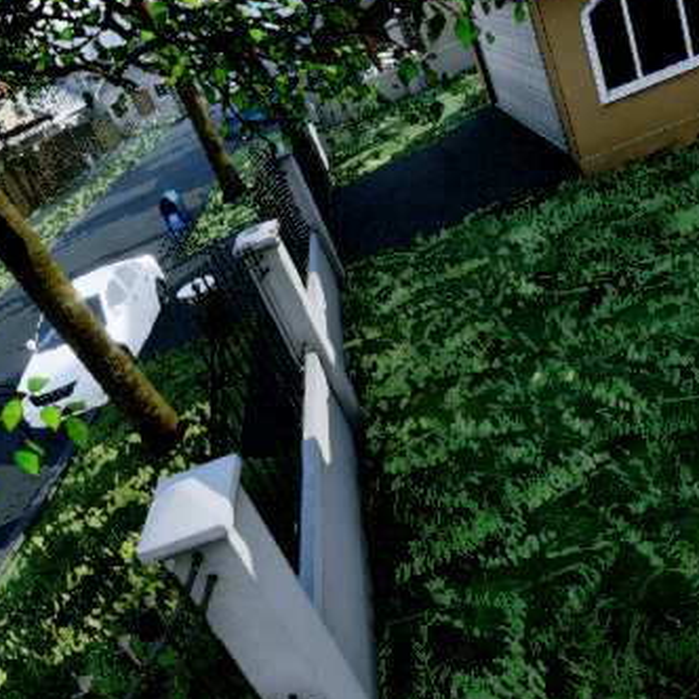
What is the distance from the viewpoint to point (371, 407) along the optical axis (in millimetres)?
7877

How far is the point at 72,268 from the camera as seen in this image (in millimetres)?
20101

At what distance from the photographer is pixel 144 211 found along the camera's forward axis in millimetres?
23295

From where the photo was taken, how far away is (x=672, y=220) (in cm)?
794

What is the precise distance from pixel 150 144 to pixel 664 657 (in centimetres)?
4182

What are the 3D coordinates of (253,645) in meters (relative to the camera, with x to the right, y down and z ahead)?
(-0.47, 1.41, 3.46)

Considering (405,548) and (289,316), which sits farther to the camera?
(289,316)

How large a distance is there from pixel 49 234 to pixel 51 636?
2309 centimetres

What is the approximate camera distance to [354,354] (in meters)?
8.94

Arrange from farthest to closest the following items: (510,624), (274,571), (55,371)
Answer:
(55,371), (510,624), (274,571)

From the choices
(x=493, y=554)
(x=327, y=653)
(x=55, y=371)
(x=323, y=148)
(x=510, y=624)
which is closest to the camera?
(x=327, y=653)

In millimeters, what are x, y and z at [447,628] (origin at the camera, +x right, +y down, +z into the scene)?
(727, 2035, 5324)

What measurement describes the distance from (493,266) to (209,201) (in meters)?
12.9

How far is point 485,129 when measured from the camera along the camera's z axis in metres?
13.6

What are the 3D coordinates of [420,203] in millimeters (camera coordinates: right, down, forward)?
(1319, -2806, 12406)

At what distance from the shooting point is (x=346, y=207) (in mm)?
14187

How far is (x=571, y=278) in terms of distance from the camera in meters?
7.88

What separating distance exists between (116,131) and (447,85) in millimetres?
47859

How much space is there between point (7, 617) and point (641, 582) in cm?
614

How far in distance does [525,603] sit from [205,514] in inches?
106

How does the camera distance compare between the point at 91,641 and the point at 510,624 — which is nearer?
the point at 510,624

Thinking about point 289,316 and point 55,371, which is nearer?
point 289,316

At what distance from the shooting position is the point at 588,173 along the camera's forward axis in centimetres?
1003
